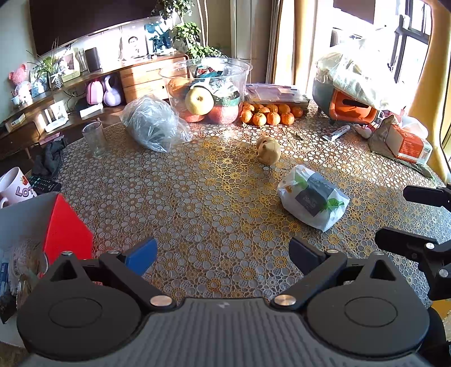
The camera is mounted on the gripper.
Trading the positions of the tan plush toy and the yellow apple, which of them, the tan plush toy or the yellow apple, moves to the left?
the tan plush toy
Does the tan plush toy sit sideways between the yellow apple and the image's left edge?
no
